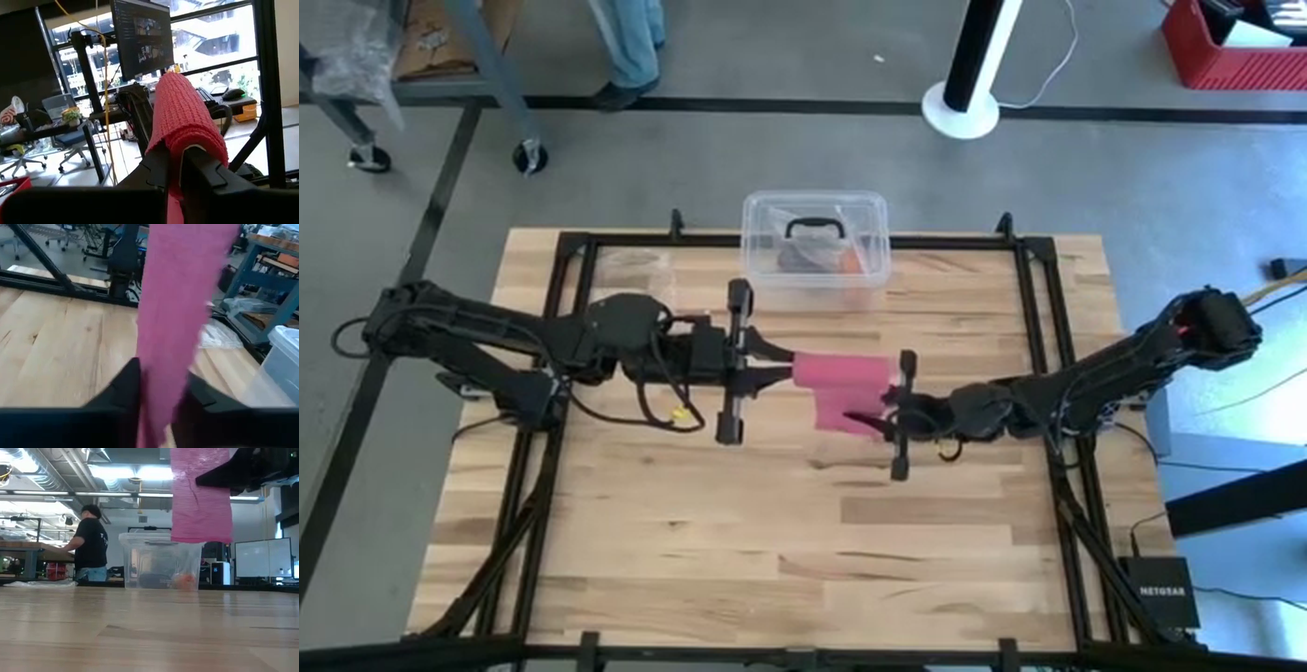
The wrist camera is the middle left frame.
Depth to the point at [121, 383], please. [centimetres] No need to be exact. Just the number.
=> 7
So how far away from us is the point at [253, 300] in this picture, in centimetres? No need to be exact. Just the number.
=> 191
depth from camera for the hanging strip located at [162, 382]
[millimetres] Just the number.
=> 76
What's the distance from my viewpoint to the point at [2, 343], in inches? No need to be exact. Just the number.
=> 14
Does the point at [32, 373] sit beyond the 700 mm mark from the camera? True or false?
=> False
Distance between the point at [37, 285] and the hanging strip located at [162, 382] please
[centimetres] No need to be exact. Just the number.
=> 58
